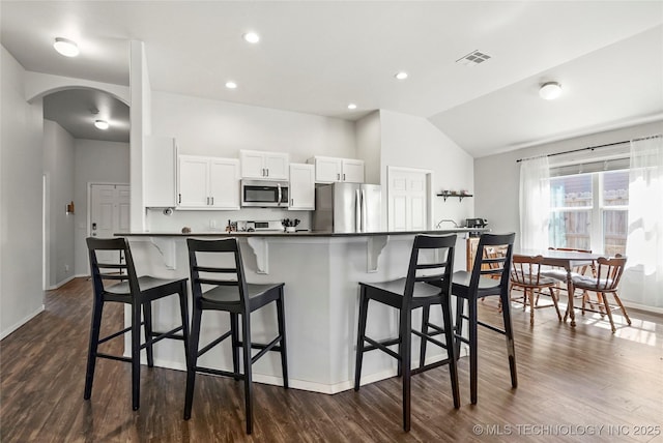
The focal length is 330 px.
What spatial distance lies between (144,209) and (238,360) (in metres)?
1.88

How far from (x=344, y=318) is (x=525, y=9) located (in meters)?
2.94

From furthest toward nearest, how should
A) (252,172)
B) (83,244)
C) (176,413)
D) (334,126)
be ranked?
1. (83,244)
2. (334,126)
3. (252,172)
4. (176,413)

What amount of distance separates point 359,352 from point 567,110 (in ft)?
14.9

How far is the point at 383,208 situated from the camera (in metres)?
5.28

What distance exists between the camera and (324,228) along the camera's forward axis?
16.3 feet

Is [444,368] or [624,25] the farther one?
[624,25]

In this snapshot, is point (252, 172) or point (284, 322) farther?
point (252, 172)

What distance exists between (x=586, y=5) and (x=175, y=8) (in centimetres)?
342

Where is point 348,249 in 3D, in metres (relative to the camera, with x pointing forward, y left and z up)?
(2.22, -0.12, -0.19)

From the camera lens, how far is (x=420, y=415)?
1916mm

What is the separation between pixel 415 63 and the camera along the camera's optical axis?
372 centimetres

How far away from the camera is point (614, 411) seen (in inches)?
77.0

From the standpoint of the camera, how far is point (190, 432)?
1.78 m

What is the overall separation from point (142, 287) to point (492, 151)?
5.96 m

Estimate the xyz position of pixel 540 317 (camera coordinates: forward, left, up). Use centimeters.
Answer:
(388, -249, -114)

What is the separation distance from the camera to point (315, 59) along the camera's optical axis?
3.57 metres

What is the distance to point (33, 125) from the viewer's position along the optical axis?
398cm

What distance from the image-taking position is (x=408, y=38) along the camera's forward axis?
318cm

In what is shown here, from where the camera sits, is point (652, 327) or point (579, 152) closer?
point (652, 327)

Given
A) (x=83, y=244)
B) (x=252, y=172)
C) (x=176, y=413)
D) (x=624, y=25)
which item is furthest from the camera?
(x=83, y=244)

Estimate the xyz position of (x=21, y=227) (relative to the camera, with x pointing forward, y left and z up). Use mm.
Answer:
(3676, 3501, -64)

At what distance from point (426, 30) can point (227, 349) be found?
3250 mm
